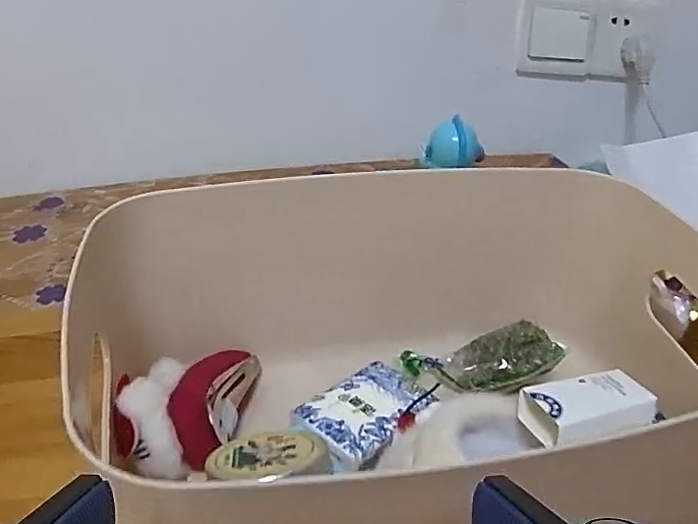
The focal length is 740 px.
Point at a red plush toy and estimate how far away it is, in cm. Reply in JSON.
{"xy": [190, 407], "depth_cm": 31.0}
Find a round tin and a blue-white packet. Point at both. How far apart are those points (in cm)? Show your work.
Round tin: at (265, 458), depth ≈ 29.1 cm
Blue-white packet: at (354, 422), depth ≈ 34.6 cm
Gap across the image ≈ 4.1 cm
Depth gap = 34.6 − 29.1 = 5.5 cm
Straight-line distance = √(gap across the image² + depth gap²) = √(4.1² + 5.5²) = 6.9 cm
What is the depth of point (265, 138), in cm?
65.0
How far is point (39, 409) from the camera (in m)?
0.389
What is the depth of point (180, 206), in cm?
35.2
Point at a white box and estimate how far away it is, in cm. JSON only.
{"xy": [588, 407], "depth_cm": 29.2}
